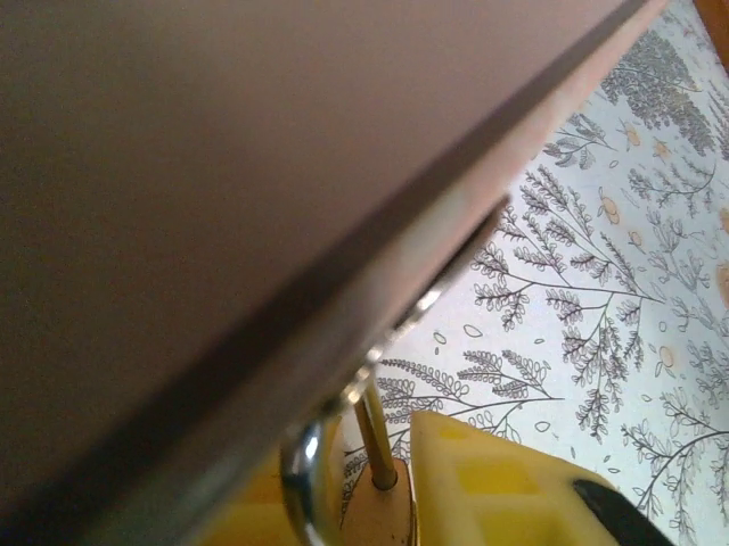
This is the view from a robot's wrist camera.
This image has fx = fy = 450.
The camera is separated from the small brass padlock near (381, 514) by 8.6 cm.
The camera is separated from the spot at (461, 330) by 13.2 cm.
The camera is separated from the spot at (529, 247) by 16.2 cm.
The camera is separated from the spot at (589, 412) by 14.8 cm.
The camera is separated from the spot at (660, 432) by 16.4 cm.
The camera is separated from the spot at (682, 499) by 15.8 cm.
